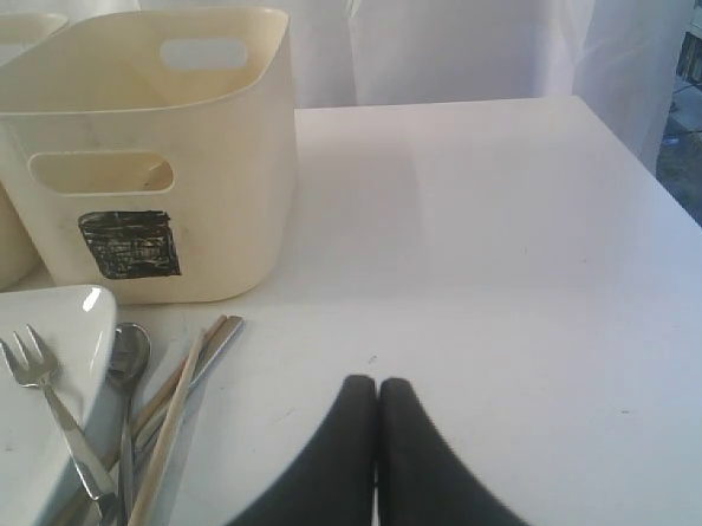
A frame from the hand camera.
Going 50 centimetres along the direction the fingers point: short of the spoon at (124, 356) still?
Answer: nope
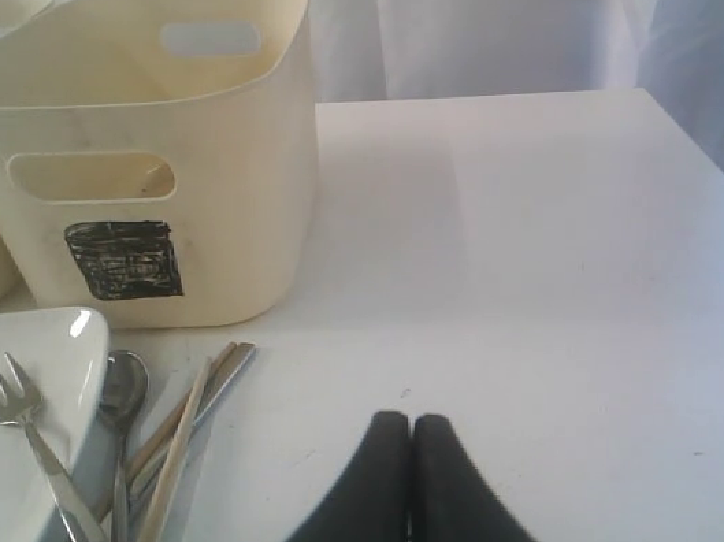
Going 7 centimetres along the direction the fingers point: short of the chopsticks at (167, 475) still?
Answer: yep
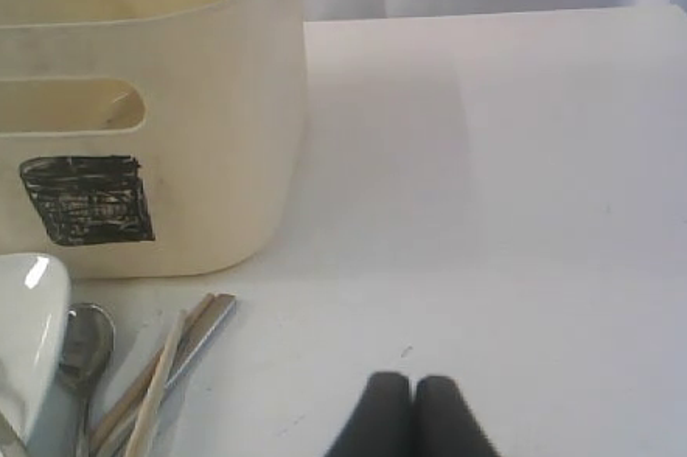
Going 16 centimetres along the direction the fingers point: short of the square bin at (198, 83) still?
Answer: yep
